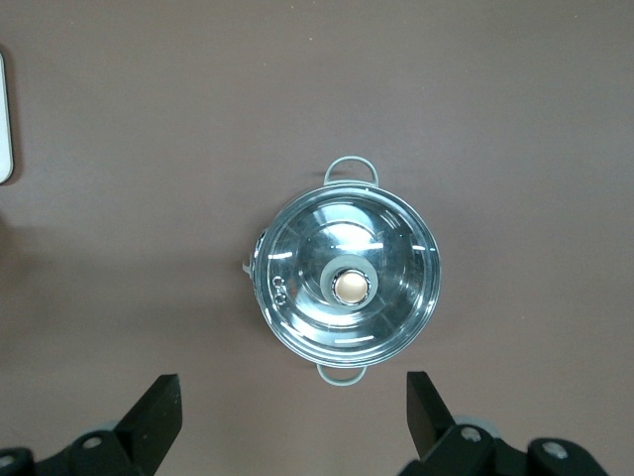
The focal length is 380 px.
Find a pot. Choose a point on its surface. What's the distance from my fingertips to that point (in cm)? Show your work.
Where the fingertips would meet: pixel (294, 379), depth ≈ 16.4 cm
Pot: pixel (347, 280), depth ≈ 44.8 cm
Forward = object depth - fingertip depth = 44.8 - 16.4 = 28.4 cm
Right of the fingertips ≈ 4.3 cm
Down from the fingertips ≈ -1.3 cm
Distance = sqrt(forward^2 + right^2 + down^2) = sqrt(28.4^2 + 4.3^2 + (-1.3)^2) = 28.8 cm
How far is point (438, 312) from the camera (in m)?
0.631
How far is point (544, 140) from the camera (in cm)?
60.7
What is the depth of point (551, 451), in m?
0.094
